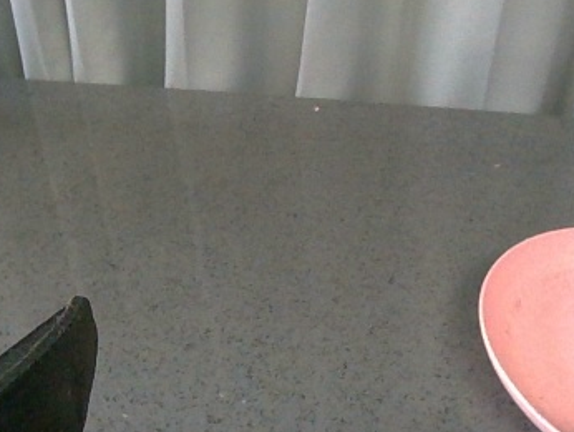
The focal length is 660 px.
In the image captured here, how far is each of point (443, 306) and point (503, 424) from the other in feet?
0.32

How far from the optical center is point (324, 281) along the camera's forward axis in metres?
0.48

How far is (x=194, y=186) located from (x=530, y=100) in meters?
0.38

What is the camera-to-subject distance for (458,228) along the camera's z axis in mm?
531

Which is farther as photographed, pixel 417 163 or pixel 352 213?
pixel 417 163

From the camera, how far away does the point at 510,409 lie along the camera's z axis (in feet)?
1.26

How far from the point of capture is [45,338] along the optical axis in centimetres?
8.9

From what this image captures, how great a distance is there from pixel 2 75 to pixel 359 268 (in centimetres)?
54.7

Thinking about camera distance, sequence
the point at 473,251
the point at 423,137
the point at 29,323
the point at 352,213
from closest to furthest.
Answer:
the point at 29,323 → the point at 473,251 → the point at 352,213 → the point at 423,137

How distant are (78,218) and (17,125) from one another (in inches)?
7.97

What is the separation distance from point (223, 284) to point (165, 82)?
1.244ft

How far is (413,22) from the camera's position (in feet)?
2.28

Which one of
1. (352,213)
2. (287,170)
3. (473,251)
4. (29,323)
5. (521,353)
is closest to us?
(521,353)

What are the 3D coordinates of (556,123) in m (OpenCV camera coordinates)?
(0.285, -0.097, 0.691)

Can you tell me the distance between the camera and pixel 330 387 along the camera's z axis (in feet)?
1.30

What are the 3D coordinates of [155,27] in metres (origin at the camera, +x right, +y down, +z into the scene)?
(-0.148, -0.212, 0.738)

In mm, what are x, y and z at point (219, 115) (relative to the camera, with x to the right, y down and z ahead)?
(-72, -107, 705)

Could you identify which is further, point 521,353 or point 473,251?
point 473,251

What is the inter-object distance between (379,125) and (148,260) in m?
0.30

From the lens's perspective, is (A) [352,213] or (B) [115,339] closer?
(B) [115,339]

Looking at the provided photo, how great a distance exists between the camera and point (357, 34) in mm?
691

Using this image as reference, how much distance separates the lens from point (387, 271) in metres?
0.48

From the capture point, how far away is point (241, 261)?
49.7 cm
